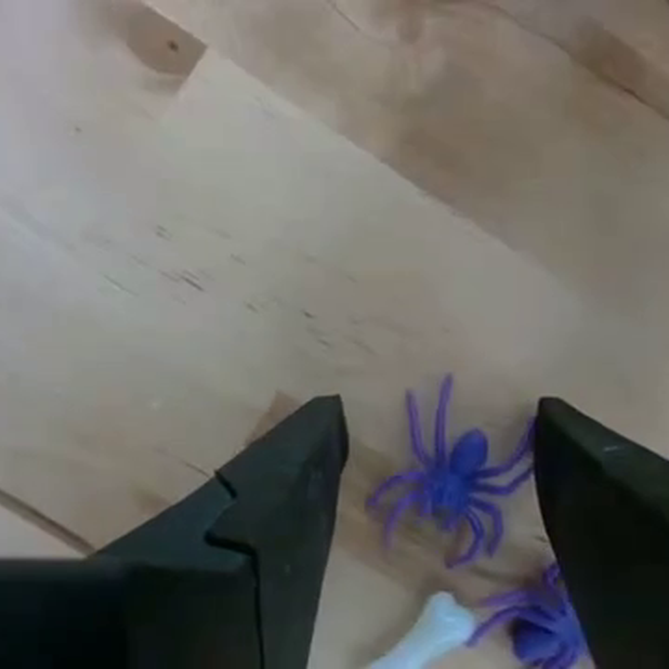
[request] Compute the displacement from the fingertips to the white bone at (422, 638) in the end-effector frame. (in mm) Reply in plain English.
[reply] You'd move 4 millimeters left, 35 millimeters down and 13 millimeters back.
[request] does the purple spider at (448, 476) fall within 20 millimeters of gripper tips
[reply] yes
